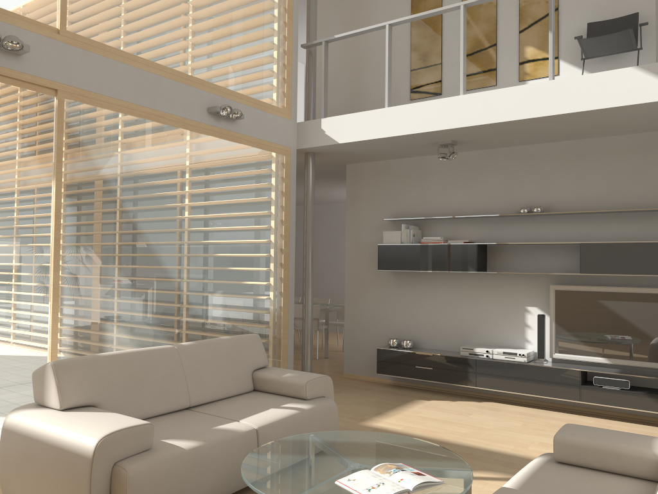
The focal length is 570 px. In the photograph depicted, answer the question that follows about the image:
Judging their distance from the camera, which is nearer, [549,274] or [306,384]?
[306,384]

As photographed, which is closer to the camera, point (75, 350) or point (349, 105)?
point (75, 350)

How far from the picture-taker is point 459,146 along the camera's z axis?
6.15m

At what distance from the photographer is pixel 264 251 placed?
593cm

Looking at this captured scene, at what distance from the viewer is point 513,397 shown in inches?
236

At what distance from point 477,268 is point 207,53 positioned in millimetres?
3435

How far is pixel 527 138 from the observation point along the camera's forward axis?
5.70 m

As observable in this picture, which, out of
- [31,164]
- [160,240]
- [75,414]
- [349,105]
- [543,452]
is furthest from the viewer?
[349,105]

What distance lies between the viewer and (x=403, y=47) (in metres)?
6.89

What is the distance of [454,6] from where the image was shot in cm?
540

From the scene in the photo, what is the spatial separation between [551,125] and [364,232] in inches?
105

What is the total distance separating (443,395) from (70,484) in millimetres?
4261

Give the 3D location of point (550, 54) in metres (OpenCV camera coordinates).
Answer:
(1.90, -1.65, 4.88)

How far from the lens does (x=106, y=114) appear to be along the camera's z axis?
14.5 ft

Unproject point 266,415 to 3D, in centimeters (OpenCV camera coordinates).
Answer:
(-41, 110, 375)

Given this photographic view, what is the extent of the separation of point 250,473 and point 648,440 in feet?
6.44

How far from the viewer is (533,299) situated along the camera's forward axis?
592 centimetres

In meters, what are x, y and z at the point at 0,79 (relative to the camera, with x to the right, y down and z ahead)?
(-2.19, -1.12, 3.80)

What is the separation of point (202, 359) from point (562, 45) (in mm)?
4709

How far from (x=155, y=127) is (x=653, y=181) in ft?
14.9

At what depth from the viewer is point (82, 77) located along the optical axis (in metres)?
4.26

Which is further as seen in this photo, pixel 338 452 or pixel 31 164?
pixel 31 164

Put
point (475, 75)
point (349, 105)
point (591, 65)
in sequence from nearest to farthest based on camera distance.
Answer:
1. point (591, 65)
2. point (475, 75)
3. point (349, 105)
